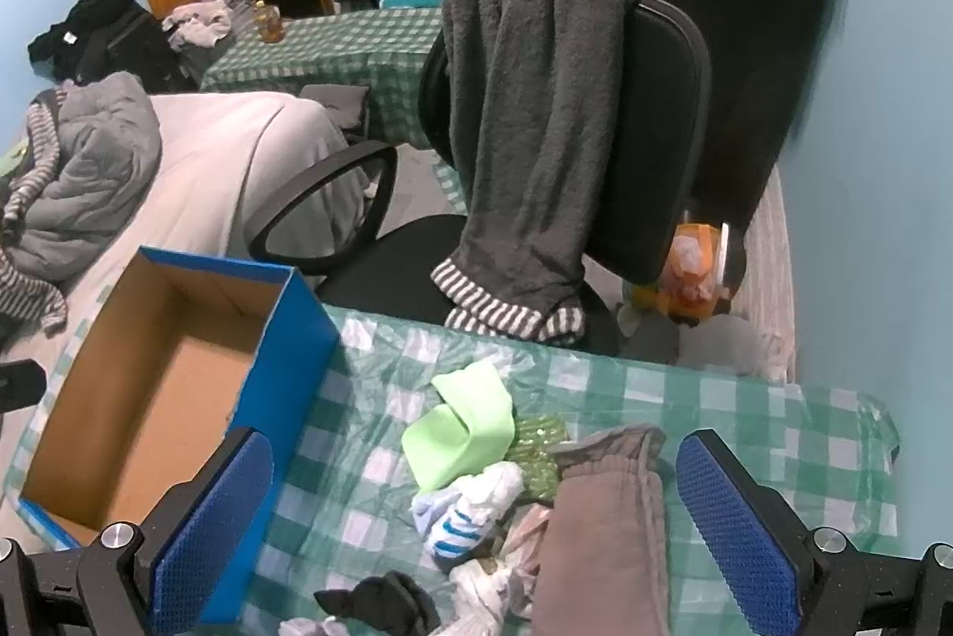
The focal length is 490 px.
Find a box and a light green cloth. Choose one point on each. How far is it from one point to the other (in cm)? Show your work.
Box: pixel (200, 346), depth ≈ 48.9 cm
Light green cloth: pixel (460, 436), depth ≈ 38.9 cm
Gap across the image ≈ 30.2 cm
Depth gap = 48.9 - 38.9 = 10.0 cm
Total distance = √(gap across the image² + depth gap²) = √(30.2² + 10.0²) = 31.8 cm
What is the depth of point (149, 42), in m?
1.54
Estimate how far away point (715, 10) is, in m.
0.72
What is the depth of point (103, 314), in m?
0.40
